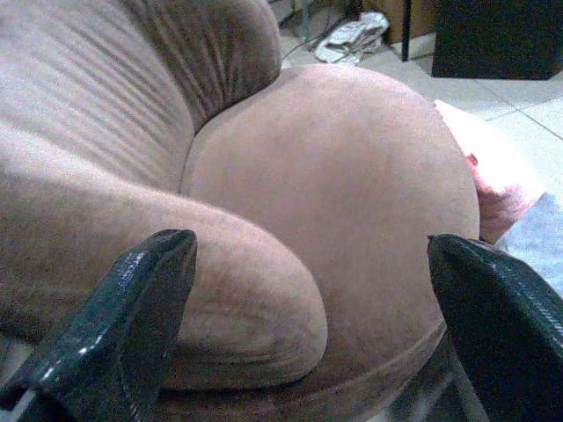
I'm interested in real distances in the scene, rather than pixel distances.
Any idea how far pixel 105,245 is from pixel 218,327? -> 9.6 centimeters
Any idea how far pixel 362,179 is from pixel 62,97? -> 43.3 centimeters
Any idea how far pixel 441,141 is from pixel 190,249? -> 59.0 centimeters
Pixel 218,327 or pixel 190,249: which one is nearer the camera? -> pixel 190,249
